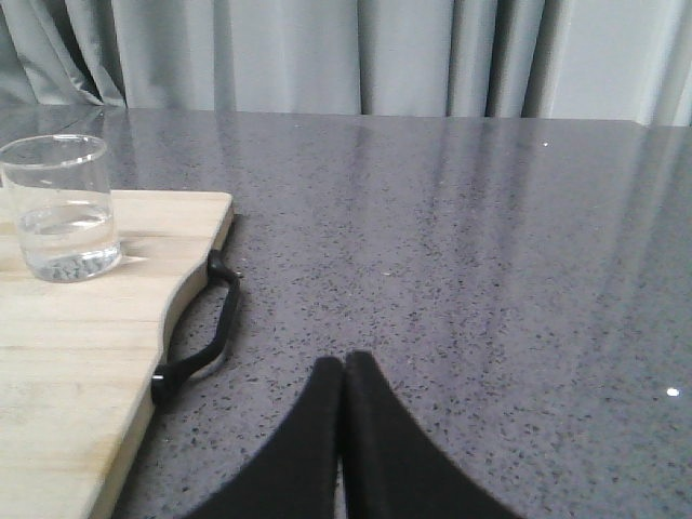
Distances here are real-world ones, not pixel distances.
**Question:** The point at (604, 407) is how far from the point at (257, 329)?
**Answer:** 6.2 inches.

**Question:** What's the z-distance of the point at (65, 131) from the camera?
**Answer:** 22.1 inches.

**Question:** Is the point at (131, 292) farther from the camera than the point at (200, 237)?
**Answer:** No.

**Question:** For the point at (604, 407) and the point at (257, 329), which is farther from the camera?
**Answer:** The point at (257, 329).

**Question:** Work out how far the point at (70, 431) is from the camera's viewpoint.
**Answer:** 6.8 inches.

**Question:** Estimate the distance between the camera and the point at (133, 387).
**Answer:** 7.6 inches.

